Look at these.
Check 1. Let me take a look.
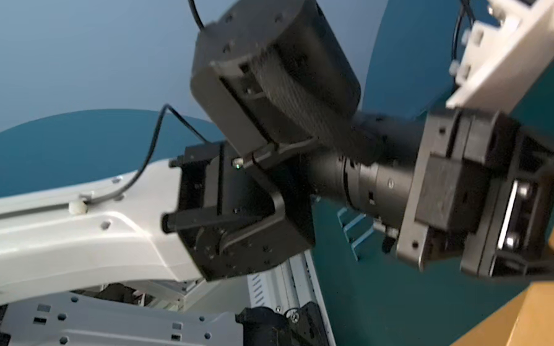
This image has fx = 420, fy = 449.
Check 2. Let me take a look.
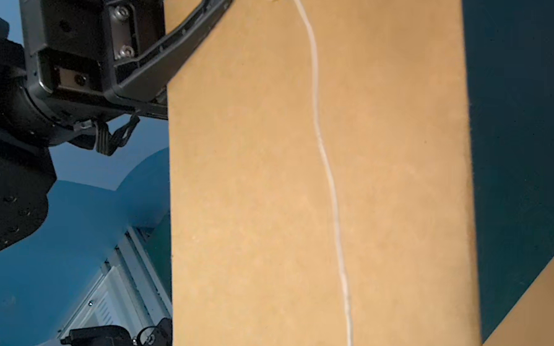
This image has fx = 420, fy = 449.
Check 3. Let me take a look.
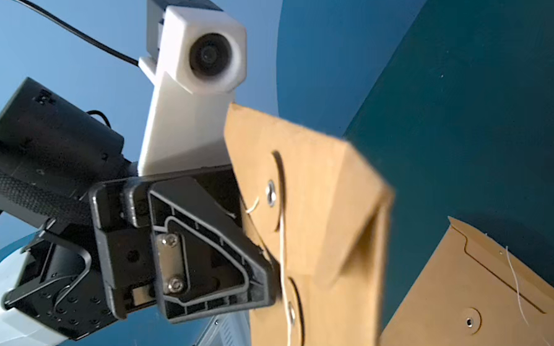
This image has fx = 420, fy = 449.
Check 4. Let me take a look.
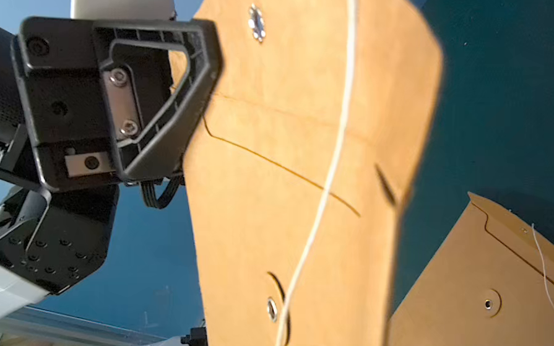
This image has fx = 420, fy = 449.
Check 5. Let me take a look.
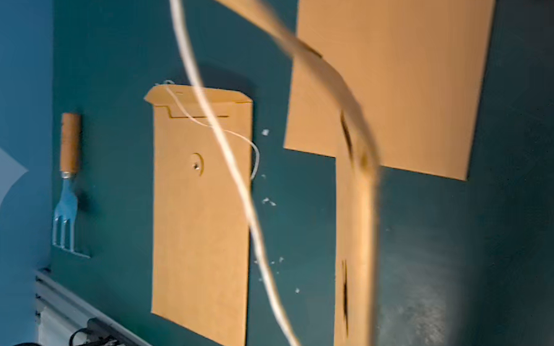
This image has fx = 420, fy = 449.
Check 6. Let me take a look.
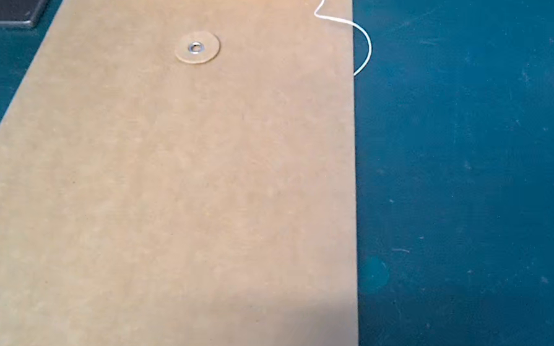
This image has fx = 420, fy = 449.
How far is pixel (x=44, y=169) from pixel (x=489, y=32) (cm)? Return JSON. {"result_cm": 24.6}
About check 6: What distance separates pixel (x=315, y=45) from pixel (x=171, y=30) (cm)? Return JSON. {"result_cm": 8.2}
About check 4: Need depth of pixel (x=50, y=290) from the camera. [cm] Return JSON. {"result_cm": 32.3}
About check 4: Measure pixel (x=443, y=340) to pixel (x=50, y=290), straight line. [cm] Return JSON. {"result_cm": 33.2}
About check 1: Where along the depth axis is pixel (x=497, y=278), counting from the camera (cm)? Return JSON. {"result_cm": 16.3}
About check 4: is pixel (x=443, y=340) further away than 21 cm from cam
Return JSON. {"result": true}
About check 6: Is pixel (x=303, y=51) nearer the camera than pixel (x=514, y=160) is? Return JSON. {"result": false}
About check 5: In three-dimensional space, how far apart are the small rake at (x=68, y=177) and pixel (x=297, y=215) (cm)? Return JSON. {"result_cm": 44.4}
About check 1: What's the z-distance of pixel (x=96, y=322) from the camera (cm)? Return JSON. {"result_cm": 37.8}
